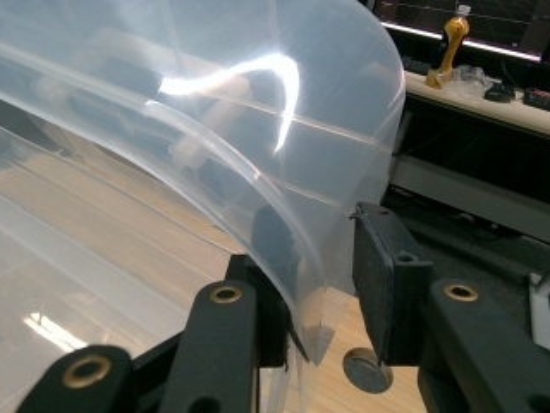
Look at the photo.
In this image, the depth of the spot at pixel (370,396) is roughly 13.1 in.
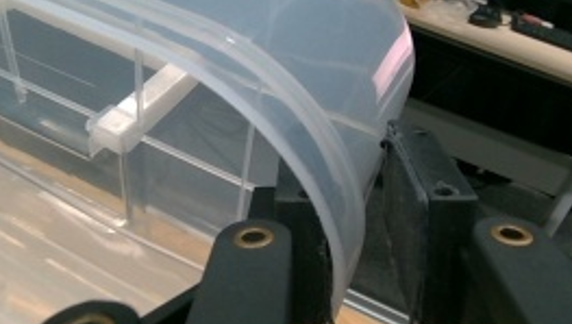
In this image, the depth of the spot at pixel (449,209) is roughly 2.9 in.
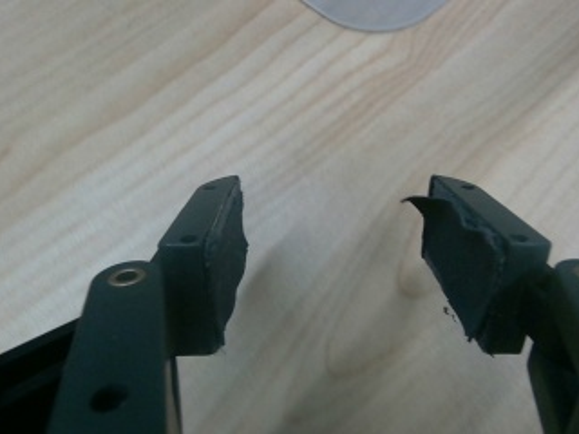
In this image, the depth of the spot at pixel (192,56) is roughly 6.0 in.
